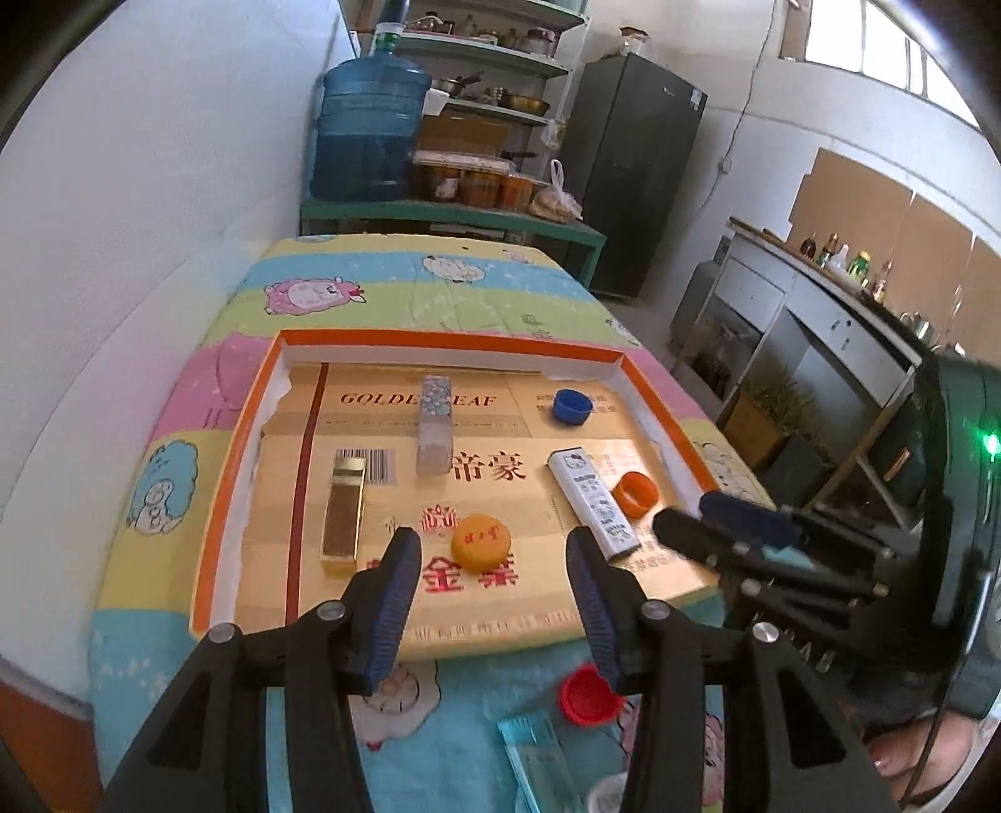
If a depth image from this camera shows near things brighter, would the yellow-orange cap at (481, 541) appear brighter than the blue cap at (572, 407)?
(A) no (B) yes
B
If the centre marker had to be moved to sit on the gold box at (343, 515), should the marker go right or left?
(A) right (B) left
B
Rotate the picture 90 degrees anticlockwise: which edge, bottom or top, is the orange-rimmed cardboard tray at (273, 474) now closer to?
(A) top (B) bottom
B
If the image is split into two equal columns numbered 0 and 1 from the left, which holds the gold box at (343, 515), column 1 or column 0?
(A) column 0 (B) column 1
A
